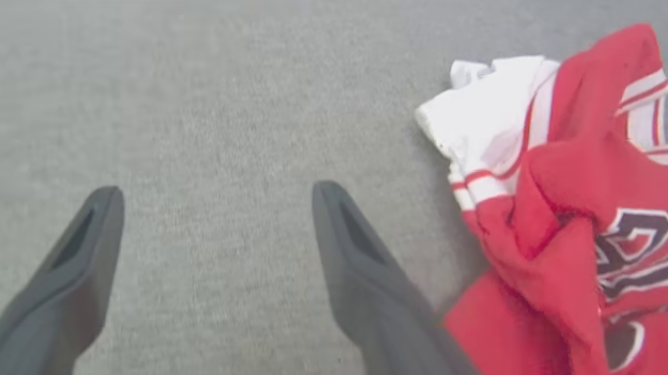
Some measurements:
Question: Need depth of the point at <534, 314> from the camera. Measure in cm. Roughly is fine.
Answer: Roughly 20 cm.

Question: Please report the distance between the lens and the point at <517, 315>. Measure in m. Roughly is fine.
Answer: Roughly 0.20 m.

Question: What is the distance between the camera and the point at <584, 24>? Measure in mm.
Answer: Roughly 390 mm.

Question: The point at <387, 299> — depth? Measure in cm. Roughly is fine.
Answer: Roughly 8 cm.

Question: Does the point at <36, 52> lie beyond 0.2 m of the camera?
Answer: Yep.

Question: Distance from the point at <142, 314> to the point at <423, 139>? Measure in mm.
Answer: Roughly 176 mm.

